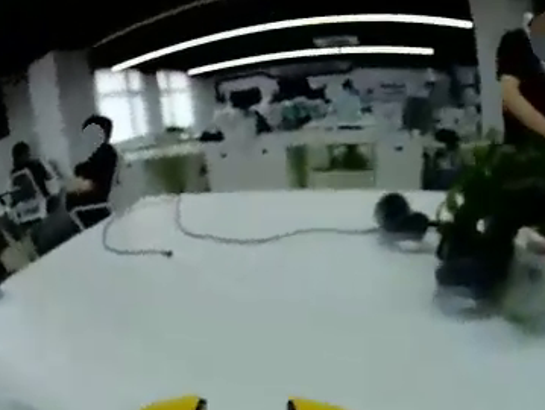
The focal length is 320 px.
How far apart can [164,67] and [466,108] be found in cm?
423.8

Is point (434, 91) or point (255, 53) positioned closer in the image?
point (434, 91)

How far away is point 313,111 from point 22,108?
354.6cm

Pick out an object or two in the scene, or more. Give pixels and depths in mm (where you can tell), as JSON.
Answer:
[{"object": "cable", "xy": [236, 240]}, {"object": "tabletop", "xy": [286, 324], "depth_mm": 465}, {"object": "potted plant", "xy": [513, 210], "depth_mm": 417}]

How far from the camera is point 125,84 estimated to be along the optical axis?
418.4 centimetres

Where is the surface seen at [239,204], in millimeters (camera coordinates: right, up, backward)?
(-113, 3, -1087)

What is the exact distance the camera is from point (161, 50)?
13.682 feet

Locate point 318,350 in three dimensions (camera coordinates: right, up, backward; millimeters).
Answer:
(66, -196, -404)

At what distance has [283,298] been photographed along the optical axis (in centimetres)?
53.5

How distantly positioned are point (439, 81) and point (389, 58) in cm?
70.7

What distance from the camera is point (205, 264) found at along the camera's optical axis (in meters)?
0.682

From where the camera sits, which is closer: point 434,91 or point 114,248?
point 114,248

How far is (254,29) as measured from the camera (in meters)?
4.006

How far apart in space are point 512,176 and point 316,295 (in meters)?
0.401

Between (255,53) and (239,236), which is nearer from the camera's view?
(239,236)

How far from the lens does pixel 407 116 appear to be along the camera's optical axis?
316.8 cm

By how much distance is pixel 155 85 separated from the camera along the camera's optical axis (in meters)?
4.527

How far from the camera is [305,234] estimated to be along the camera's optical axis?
2.591 feet
